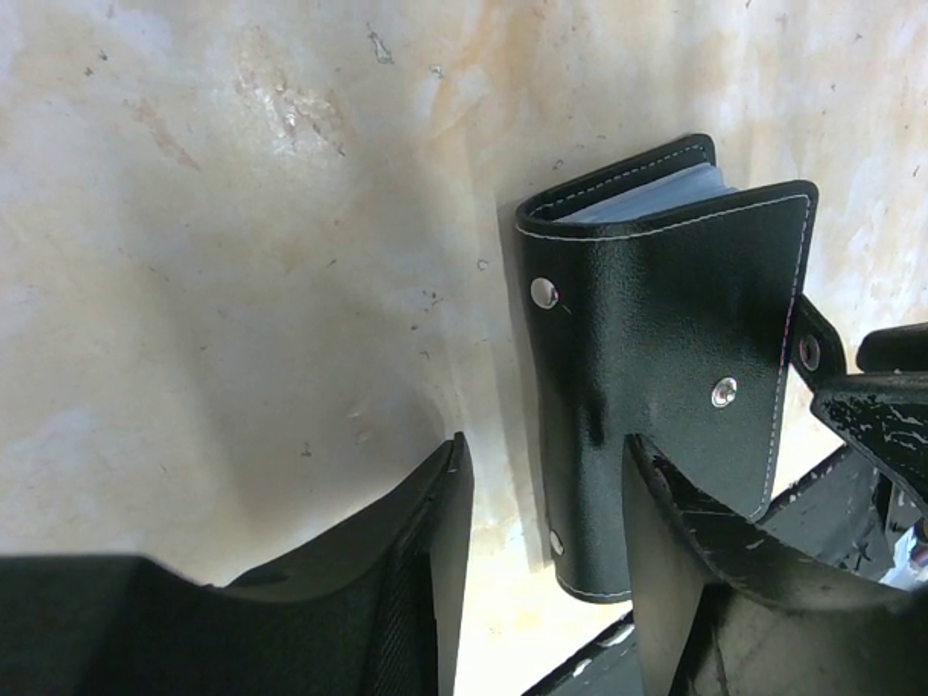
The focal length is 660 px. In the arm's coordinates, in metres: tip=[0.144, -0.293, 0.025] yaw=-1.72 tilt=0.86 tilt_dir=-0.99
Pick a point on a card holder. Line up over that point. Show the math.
Card holder: at (661, 293)
Where the gripper would land: (502, 428)
Offset right in the image: about 0.023 m
Offset up in the image: about 0.035 m
Image right, in the arm's axes = (cos(yaw), sin(yaw)) = (cos(-1.72), sin(-1.72)) = (-0.149, -0.989)
Image up, in the arm's axes = (-sin(yaw), cos(yaw)) = (0.989, -0.149)
Move = offset right * image right + offset up * image up = 0.023 * (-0.149, -0.989) + 0.035 * (0.989, -0.149) = (0.031, -0.028) m
Goal = tip + move = (0.144, -0.293) + (0.031, -0.028) = (0.175, -0.321) m
Distance to move = sqrt(0.031^2 + (-0.028)^2) = 0.042 m
Lined up to begin with (within 0.02 m)? 0.042 >= 0.02, so no
